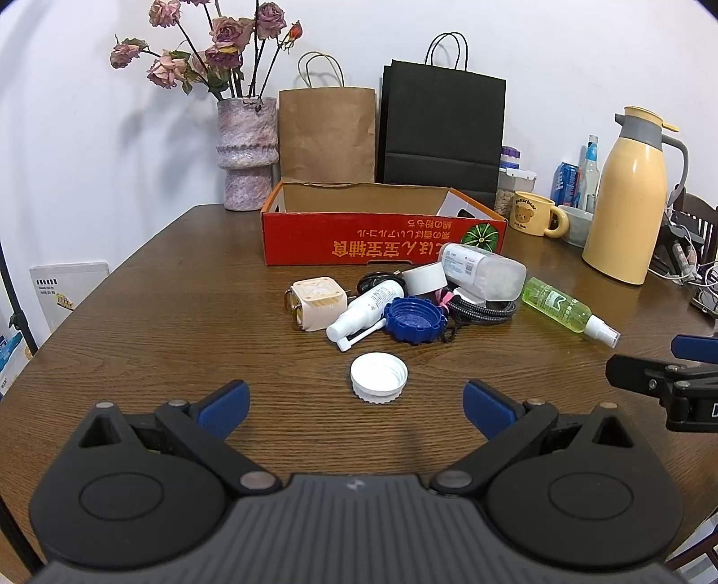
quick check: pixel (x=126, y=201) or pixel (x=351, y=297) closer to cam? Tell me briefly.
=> Looks like pixel (x=351, y=297).
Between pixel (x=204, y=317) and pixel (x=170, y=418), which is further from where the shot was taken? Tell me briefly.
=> Pixel (x=204, y=317) is the more distant one.
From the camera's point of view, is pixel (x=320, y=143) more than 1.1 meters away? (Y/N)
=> N
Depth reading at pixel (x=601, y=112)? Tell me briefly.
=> I'd estimate 0.661 meters.
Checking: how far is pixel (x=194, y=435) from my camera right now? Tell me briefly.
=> Roughly 0.073 meters.
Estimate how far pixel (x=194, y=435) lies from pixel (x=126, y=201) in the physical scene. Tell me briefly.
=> I'd say 0.914 meters.
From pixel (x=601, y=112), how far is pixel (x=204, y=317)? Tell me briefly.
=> They're about 1.085 meters apart.
